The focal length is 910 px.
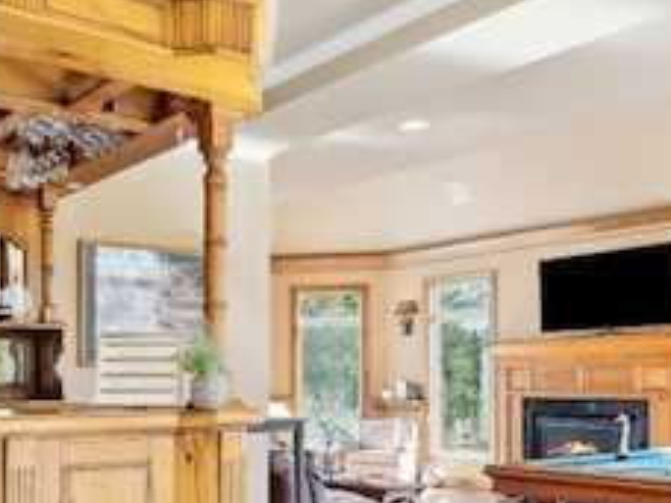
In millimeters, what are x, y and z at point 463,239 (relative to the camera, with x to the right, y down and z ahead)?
(1390, -83, 11147)

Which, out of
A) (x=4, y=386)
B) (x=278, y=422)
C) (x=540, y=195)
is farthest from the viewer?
(x=540, y=195)

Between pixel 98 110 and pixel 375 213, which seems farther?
pixel 375 213

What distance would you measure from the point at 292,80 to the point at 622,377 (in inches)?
212

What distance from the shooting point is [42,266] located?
14.5 ft

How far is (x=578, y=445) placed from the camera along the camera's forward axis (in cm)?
928

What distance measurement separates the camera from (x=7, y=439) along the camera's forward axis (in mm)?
2201

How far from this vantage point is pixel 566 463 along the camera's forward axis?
226 inches

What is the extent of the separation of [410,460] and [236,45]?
26.6 ft

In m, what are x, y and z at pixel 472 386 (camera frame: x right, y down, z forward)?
(1.53, 1.62, 11.05)

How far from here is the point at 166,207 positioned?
5.52 meters

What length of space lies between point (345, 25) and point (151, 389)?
2592mm

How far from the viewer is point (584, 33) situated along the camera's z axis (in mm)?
4512

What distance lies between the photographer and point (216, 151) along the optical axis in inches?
115

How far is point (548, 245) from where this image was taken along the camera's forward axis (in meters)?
10.5

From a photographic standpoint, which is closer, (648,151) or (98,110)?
(98,110)

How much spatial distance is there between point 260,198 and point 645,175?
4.55 m

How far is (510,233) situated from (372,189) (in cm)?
157

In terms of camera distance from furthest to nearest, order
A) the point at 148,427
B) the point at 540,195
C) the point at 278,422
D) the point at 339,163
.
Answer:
the point at 540,195 > the point at 339,163 > the point at 278,422 > the point at 148,427

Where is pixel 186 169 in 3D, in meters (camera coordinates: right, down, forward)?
(-0.93, -0.50, 5.65)

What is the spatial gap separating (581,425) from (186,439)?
24.8 ft

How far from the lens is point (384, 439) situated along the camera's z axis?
34.6 feet

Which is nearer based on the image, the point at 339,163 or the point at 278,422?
the point at 278,422
